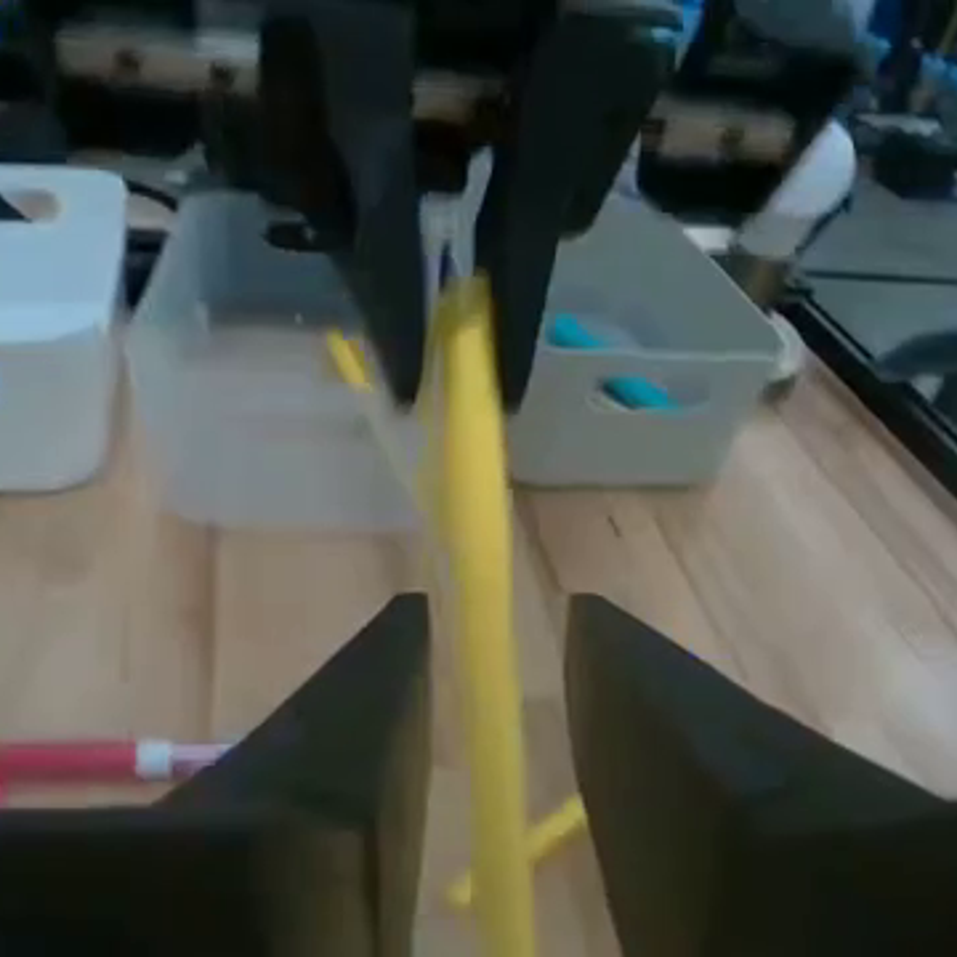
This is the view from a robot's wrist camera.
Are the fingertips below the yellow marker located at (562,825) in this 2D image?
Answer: no
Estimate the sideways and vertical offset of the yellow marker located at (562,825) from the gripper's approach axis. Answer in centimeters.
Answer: right 3.5 centimeters and down 14.5 centimeters
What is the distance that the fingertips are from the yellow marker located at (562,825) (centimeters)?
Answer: 19.6 centimeters
